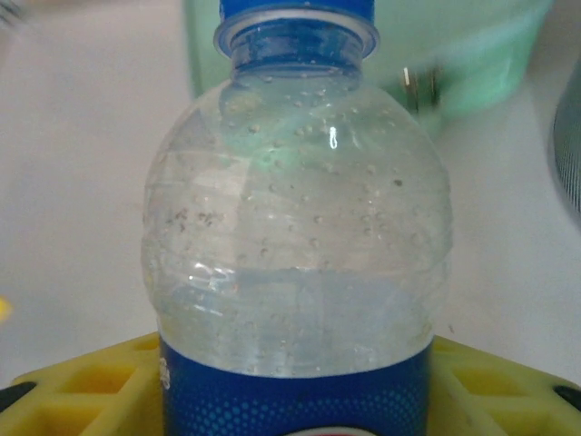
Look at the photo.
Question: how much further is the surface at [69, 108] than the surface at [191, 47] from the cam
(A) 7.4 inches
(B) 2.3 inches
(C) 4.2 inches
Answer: A

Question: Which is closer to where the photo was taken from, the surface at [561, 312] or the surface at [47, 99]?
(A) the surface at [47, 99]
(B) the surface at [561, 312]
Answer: B

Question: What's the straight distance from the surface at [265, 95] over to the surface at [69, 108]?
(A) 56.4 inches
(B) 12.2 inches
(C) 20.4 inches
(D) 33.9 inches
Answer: C

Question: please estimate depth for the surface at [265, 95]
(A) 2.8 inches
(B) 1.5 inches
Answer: A

